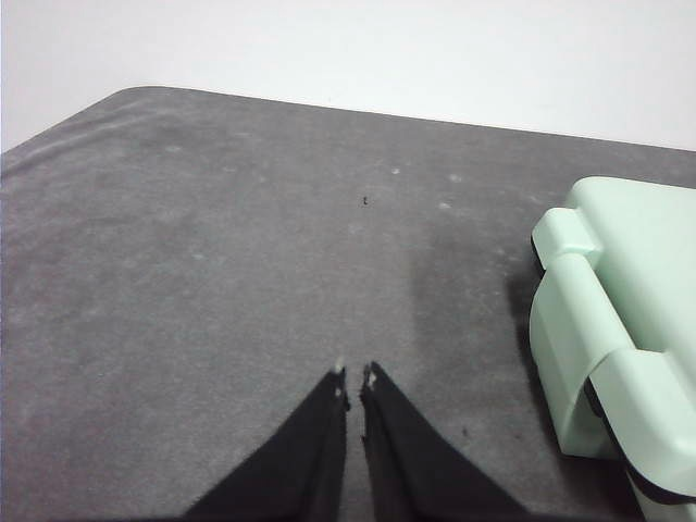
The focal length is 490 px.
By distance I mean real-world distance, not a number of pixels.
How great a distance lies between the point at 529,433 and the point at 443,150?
0.400m

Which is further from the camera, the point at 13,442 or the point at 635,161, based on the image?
the point at 635,161

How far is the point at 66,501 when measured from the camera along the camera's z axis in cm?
20.6

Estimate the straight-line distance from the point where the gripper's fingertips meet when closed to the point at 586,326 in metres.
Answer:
0.142

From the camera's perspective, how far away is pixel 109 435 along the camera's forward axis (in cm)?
23.4

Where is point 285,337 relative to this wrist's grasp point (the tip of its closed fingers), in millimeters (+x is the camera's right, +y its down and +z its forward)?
(-44, 17, 176)

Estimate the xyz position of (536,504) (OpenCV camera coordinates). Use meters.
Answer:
(0.082, 0.110, 0.225)

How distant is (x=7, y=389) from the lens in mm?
249

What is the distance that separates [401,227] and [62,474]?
294mm

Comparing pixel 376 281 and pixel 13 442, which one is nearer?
pixel 13 442

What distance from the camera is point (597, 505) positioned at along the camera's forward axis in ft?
0.744

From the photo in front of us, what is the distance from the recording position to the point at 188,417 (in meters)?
0.246

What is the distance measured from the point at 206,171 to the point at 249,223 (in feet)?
0.359

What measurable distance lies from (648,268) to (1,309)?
35.7cm

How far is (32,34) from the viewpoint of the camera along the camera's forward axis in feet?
2.182

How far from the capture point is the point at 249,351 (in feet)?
0.939

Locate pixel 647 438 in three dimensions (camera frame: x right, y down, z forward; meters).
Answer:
(0.101, 0.061, 0.171)

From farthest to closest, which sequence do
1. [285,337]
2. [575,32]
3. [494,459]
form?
[575,32]
[285,337]
[494,459]

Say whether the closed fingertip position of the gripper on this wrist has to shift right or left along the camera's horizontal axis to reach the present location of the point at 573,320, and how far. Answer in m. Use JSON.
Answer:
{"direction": "right", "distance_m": 0.100}

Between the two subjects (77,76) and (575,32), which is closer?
(575,32)

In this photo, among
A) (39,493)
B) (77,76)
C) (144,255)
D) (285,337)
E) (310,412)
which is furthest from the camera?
(77,76)

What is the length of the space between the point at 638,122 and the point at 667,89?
49 mm

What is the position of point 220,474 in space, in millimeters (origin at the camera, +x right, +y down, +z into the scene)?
(-61, 96, 223)

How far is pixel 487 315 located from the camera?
33.5 cm

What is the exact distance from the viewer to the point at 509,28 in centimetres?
61.3

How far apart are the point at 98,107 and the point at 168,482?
531 millimetres

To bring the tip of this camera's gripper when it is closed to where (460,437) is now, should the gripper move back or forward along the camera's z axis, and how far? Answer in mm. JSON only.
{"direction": "forward", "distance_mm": 128}
